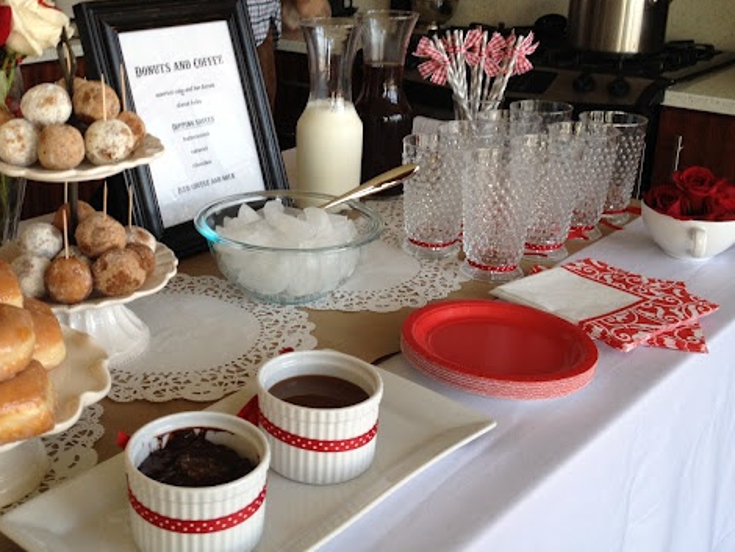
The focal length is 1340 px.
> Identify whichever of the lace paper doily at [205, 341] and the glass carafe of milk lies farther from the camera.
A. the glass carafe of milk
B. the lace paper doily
A. the glass carafe of milk
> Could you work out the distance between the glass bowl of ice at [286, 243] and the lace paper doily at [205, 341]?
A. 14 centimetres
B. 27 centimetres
A. 14 centimetres
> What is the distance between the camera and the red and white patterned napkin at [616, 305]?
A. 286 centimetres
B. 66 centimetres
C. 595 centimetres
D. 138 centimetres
D. 138 centimetres
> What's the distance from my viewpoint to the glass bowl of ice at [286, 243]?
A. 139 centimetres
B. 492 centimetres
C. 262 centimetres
A. 139 centimetres
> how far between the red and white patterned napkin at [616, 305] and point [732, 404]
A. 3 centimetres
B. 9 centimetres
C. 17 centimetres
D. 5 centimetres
C. 17 centimetres
